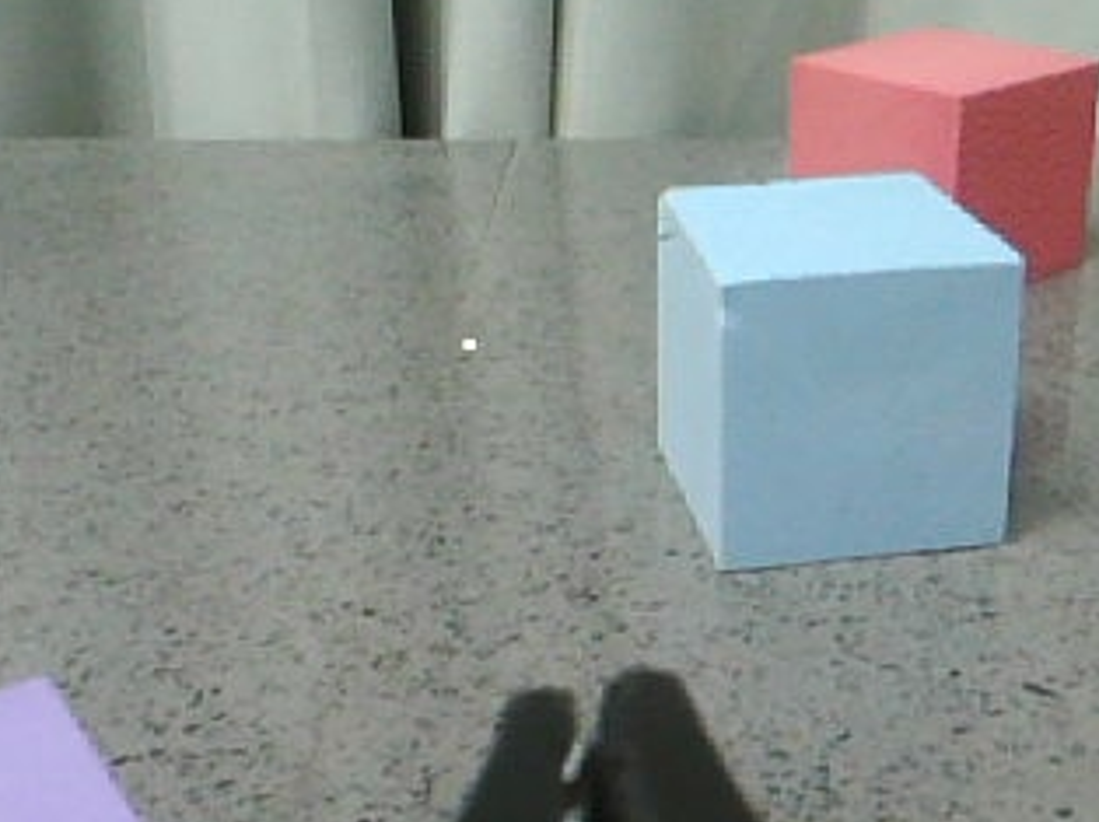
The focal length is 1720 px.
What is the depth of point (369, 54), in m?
0.637
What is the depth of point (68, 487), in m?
0.377
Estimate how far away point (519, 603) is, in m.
0.329
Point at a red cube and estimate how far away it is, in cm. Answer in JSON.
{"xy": [950, 138], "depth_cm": 45.2}
